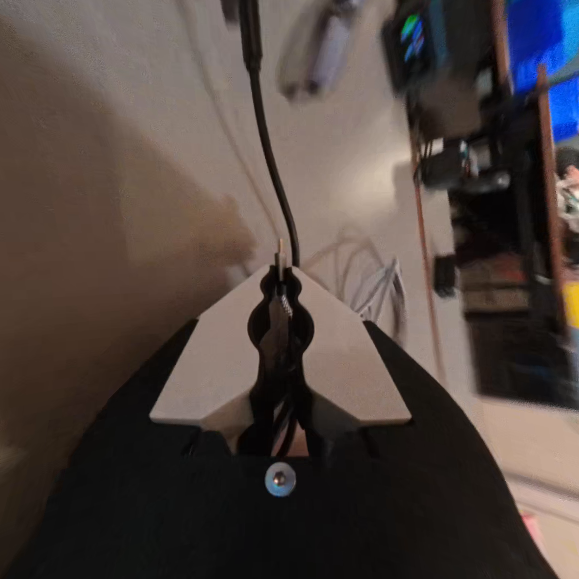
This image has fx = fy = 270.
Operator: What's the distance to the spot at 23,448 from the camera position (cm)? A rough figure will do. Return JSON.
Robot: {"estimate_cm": 8}
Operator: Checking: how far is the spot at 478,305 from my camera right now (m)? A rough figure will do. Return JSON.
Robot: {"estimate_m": 3.46}
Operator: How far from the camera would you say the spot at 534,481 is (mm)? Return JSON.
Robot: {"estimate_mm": 3204}
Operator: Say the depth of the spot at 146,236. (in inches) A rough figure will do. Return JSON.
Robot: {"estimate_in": 5}
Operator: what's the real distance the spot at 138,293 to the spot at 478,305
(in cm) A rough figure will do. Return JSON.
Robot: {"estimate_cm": 416}
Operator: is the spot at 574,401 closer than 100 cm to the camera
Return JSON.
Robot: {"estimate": false}
